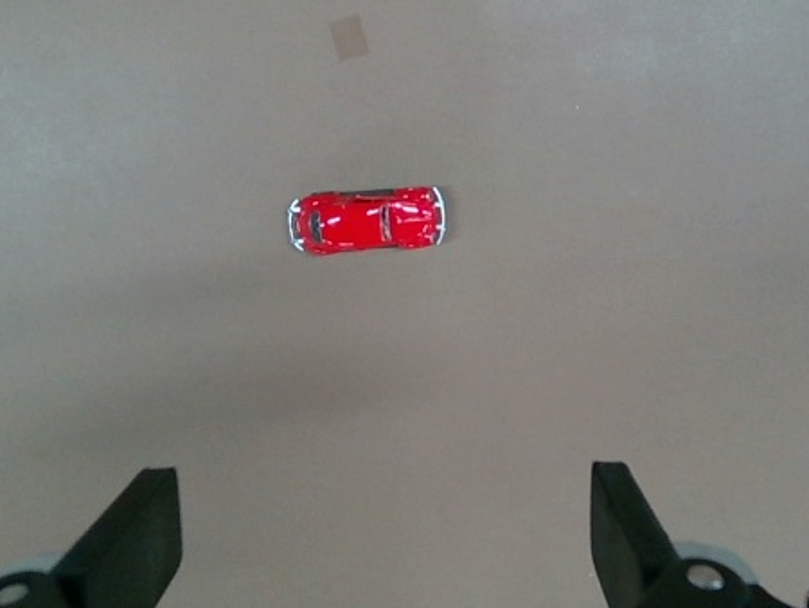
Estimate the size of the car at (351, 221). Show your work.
Actual span ≈ 12.0 cm
Opposite edges: (288, 225), (444, 217)
Apparent span = sqrt((444 - 288)^2 + (225 - 217)^2) = 156 px
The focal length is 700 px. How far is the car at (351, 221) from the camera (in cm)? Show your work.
Depth = focal length * actual span / apparent span = 700 * 12.0 / 156 = 53.8 cm
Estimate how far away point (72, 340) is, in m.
0.556
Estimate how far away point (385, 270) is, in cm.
54.4
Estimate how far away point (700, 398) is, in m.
0.551
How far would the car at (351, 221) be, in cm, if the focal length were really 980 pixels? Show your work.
Depth = focal length * actual span / apparent span = 980 * 12.0 / 156 = 75.4 cm
